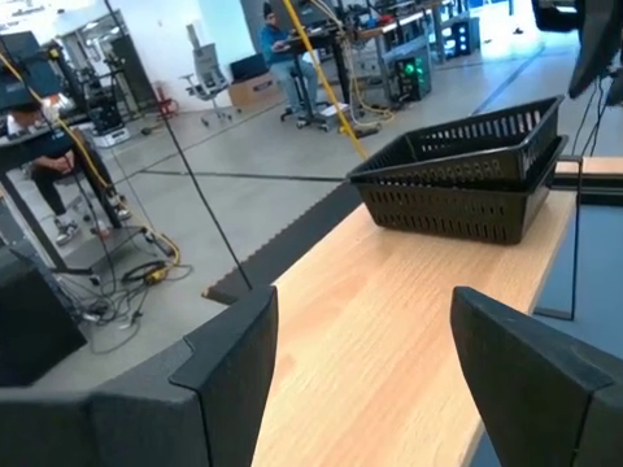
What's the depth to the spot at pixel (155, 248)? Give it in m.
2.95
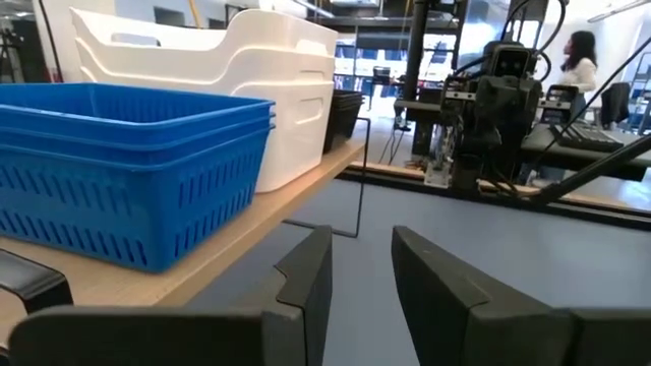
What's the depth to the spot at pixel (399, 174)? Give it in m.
0.78
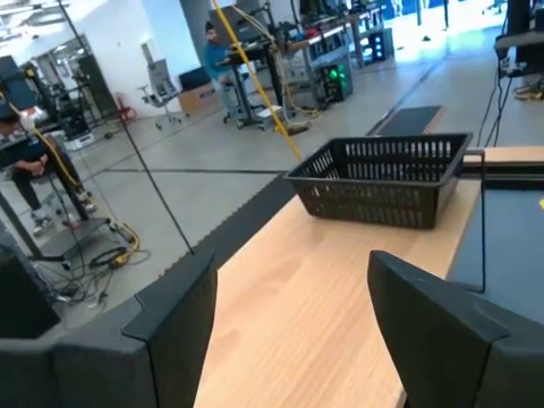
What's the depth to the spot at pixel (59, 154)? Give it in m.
2.93
